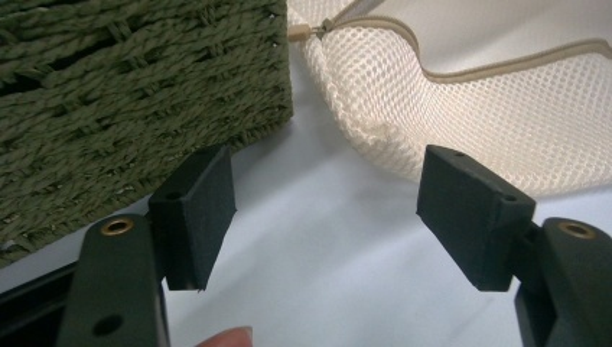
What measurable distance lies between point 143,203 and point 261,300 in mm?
69

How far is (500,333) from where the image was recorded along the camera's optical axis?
118 mm

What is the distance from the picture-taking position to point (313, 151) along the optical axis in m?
0.16

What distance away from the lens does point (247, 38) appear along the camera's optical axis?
0.11 m

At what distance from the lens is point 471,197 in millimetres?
72

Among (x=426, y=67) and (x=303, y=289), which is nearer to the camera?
(x=303, y=289)

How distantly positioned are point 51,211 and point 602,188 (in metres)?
0.24

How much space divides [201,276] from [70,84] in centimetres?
6.8

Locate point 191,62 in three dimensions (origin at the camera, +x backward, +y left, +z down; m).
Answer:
(-0.107, 0.039, -0.038)

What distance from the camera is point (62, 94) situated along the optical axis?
0.300 ft

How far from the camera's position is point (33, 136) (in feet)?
0.32

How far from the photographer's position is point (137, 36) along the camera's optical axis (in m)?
0.09

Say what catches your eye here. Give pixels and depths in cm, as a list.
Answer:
- woven green basket (130, 93): 10.5 cm

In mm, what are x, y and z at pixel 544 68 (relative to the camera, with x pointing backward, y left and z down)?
(-173, -134, -58)

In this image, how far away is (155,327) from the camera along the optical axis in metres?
0.05

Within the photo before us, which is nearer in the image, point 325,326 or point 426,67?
point 325,326

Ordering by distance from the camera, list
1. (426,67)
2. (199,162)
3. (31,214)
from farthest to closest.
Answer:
(426,67) → (31,214) → (199,162)

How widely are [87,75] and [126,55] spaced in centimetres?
1.3
